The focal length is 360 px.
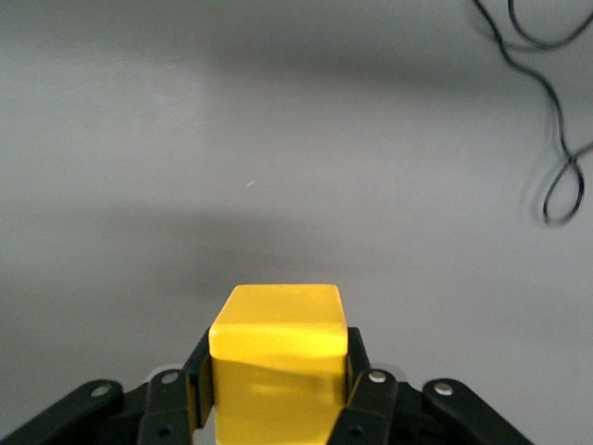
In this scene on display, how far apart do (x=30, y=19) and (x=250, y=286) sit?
0.435 m

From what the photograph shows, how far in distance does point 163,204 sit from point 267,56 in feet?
0.675

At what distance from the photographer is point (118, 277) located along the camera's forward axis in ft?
1.461

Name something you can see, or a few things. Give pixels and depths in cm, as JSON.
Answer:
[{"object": "block", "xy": [279, 356], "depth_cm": 12.3}]

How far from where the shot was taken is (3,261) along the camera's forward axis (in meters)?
0.451

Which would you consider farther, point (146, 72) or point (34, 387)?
point (34, 387)

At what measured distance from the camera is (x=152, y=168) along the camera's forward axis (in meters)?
0.416

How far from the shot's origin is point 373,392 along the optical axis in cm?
10.6

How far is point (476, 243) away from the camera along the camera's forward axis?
0.410 meters

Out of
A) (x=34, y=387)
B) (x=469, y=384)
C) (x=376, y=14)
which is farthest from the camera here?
(x=34, y=387)

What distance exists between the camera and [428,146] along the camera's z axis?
1.287 feet

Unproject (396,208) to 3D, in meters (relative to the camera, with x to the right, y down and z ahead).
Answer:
(0.110, -0.018, 0.407)

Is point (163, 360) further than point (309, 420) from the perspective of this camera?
Yes

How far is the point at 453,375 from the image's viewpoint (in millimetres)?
444

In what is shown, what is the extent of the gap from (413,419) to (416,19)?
38.9 cm

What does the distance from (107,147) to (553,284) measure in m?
0.542

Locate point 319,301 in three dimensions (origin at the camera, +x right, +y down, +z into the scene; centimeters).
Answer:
(0.8, 3.2, 14.8)

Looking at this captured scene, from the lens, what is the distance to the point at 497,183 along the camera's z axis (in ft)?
1.297
